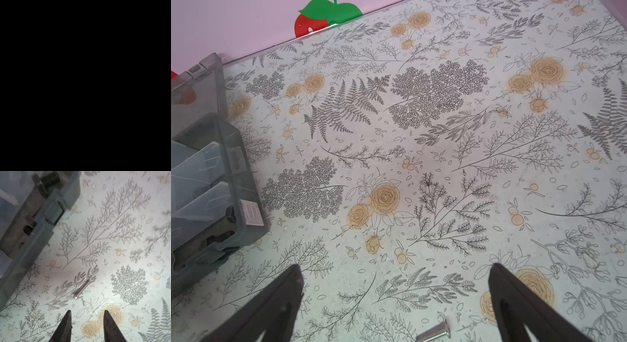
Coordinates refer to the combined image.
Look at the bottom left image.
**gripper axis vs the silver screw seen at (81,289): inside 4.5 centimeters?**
Yes

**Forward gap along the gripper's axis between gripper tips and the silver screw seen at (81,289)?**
Approx. 5.7 centimeters

